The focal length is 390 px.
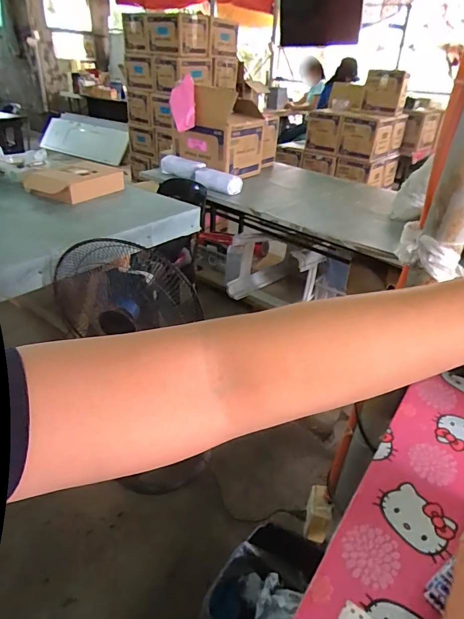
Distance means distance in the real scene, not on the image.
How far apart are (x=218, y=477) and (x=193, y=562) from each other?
28.0 centimetres

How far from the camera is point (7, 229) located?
1178 millimetres

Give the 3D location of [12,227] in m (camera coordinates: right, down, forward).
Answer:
(-0.675, -0.253, 1.196)

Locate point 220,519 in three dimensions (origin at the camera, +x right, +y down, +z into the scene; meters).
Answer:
(-0.036, 0.675, 1.246)

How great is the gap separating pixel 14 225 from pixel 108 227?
288 millimetres

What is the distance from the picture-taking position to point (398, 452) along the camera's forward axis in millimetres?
553

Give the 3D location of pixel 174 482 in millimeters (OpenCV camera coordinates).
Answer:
(-201, 609, 1370)

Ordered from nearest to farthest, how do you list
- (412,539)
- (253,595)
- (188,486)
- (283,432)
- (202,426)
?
(202,426), (412,539), (253,595), (188,486), (283,432)

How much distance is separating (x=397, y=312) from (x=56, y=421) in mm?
197

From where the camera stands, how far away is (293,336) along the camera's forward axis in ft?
0.746

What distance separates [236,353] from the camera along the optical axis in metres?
0.232

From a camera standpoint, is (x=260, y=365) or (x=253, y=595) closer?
(x=260, y=365)

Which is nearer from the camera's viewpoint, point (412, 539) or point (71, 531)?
point (412, 539)

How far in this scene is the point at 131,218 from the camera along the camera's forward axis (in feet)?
4.132

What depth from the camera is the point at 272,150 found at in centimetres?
241.9

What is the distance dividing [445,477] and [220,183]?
167.1 cm

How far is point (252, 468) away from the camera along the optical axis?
4.663 ft

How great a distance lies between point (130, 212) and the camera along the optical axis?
51.73 inches

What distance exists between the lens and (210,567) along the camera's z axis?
3.700ft

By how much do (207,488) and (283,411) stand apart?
4.040 ft

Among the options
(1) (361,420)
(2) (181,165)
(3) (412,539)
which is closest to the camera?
(3) (412,539)

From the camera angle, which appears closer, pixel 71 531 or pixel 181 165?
pixel 71 531

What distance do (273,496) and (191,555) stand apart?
1.176 ft
